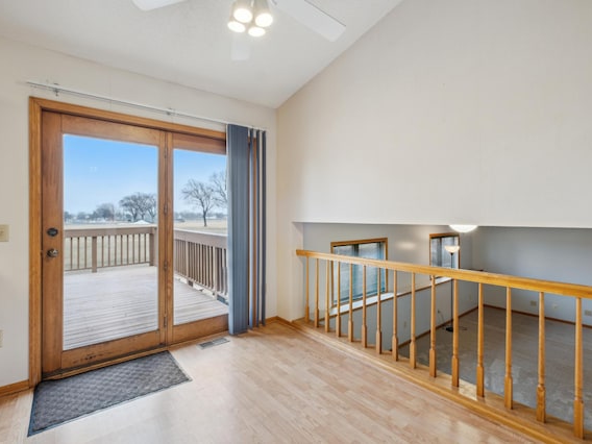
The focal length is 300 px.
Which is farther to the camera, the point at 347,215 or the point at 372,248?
the point at 372,248

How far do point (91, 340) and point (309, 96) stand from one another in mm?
3123

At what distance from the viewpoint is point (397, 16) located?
2.45m

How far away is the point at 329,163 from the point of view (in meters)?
3.05

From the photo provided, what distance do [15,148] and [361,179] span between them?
2.70 metres

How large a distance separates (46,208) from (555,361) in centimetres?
694

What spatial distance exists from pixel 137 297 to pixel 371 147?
258 cm

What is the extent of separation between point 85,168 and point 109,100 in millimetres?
614

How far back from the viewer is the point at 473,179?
200 cm

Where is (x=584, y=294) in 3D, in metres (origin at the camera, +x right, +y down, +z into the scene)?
(1.58, 0.40, 1.64)

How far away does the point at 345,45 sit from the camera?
2.78 metres

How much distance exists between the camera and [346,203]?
2.88m

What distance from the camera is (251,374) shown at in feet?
8.08

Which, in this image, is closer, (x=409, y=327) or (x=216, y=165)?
(x=216, y=165)

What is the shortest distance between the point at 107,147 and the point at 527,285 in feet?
11.1

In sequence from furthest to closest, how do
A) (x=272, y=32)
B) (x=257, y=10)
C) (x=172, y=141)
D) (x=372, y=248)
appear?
(x=372, y=248) → (x=172, y=141) → (x=272, y=32) → (x=257, y=10)

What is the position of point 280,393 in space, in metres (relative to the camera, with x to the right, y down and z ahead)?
(-0.11, 1.26, 2.20)

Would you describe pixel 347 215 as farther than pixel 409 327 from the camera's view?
No

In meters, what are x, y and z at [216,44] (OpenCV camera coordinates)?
(-0.67, -1.49, 2.52)

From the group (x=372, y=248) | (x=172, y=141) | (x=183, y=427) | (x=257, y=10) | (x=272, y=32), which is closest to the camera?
(x=257, y=10)

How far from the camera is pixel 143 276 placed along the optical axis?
2.86 metres

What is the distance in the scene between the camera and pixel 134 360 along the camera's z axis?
2693 mm

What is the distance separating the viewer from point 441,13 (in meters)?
2.19
